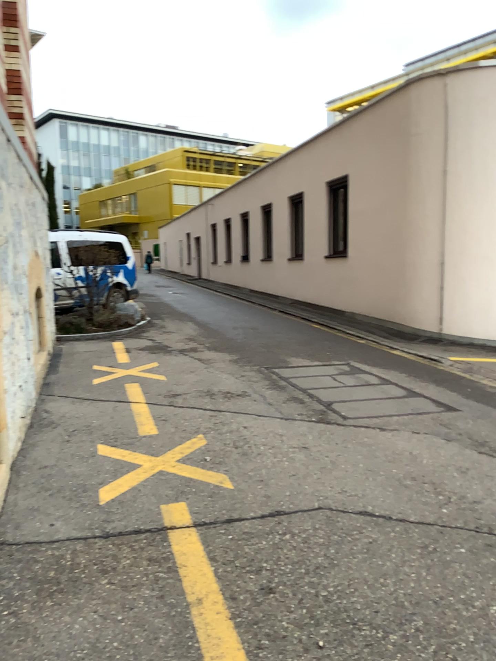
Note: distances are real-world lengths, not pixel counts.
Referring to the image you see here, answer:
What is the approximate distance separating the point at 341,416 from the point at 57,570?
2.97 meters

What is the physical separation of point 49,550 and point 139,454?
1.23 m

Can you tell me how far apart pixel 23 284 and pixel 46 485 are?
168 centimetres

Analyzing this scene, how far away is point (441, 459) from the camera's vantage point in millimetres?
3867

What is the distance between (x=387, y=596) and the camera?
2.31 metres

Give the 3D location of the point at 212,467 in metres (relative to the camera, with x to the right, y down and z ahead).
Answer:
(-0.24, 0.97, 3.66)

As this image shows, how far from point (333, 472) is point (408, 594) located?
4.26 feet

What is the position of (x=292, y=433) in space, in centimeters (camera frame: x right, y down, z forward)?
(36, 89, 436)

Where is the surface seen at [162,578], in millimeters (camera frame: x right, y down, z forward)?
(-373, 1132, 2418)

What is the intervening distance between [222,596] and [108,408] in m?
2.84

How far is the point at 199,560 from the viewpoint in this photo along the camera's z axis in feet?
8.39

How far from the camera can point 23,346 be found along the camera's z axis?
13.5ft

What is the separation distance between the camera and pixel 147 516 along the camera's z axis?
2955 mm

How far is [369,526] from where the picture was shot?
2.89m

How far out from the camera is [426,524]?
9.63 ft

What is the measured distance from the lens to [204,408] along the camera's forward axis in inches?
195

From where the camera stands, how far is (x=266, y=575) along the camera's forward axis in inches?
96.6
